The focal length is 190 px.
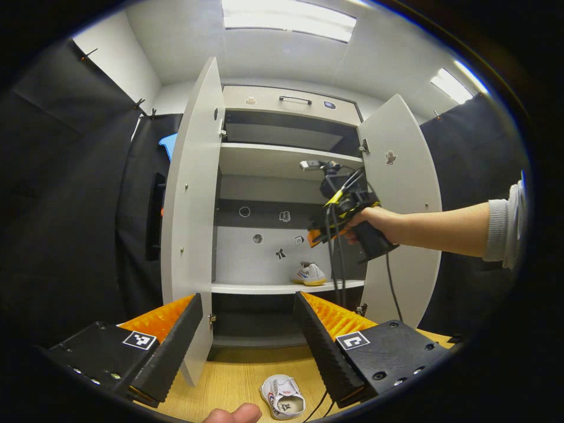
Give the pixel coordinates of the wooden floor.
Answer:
[237, 376]

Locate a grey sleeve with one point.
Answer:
[504,229]

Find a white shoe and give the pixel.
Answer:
[283, 396]

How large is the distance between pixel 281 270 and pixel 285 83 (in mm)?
2052

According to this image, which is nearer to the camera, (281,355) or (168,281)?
(168,281)

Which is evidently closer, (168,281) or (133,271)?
(168,281)

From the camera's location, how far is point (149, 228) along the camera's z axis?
19.5cm

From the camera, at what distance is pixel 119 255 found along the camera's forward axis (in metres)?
0.617

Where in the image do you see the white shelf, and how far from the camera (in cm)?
(261, 288), 45.6 cm

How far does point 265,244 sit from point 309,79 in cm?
216.9

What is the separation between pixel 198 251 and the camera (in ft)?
0.978

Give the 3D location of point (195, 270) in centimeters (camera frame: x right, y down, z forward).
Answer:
(-14.3, 11.5, 27.9)

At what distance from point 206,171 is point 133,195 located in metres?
0.662

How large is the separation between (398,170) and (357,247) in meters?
0.314

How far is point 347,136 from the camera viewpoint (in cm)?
64.4

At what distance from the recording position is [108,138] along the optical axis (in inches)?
20.69

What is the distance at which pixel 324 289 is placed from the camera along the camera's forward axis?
47.9 cm

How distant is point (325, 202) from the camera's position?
80.6 centimetres

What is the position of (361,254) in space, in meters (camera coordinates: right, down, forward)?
(0.264, 0.156, 0.563)

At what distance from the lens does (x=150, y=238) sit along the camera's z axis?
19.6cm

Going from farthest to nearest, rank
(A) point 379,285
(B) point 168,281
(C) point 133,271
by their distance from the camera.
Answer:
(C) point 133,271, (A) point 379,285, (B) point 168,281

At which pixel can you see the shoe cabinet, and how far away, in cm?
(284, 106), 52.5 cm
